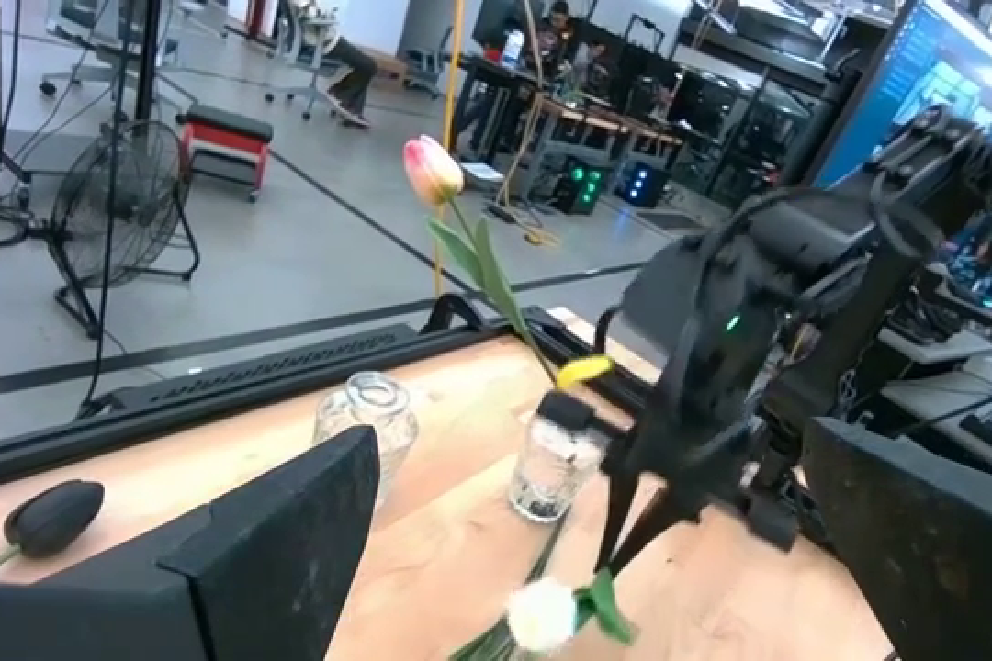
Tell me how far into the scene the stem at (10, 551) sits, measured from the camera. Answer in a sentence.
Answer:
From the look of it, the stem at (10, 551) is 32.7 cm from the camera.
vertical offset of the stem at (10, 551) from the tool axis in the gripper's own frame? Answer in a sentence.
Answer:
The vertical component of the stem at (10, 551)'s offset from the gripper axis, in the wrist image, is 16.9 cm down.
left or right for the vase at (370, 403)
Answer in a sentence.
Answer:
Aligning the TCP with the vase at (370, 403) requires a shift to the left.
sideways offset the stem at (10, 551) vs gripper
Answer in a sentence.
Answer:
I need to move sideways to line up with the stem at (10, 551), and the move is 30.1 cm to the left.
The vase at (370, 403): still ahead of the fingertips after they advance 10 cm in the direction they face? (Y/N)
Answer:
Y.
